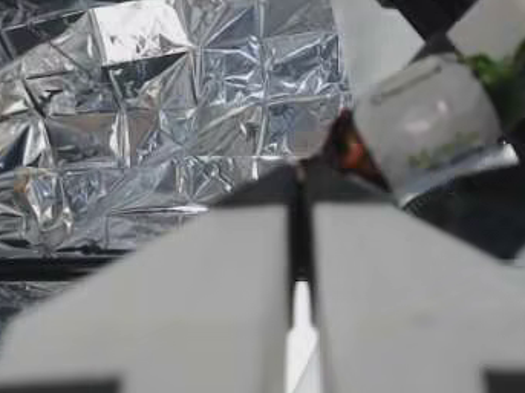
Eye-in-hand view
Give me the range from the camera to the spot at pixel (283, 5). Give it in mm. ~1012 mm
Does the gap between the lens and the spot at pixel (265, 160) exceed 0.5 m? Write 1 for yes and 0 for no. 1
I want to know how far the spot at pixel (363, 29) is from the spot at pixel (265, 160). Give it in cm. ~18 cm
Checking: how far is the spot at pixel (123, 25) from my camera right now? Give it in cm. ~108 cm
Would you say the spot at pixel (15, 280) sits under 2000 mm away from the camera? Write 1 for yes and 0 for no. 1
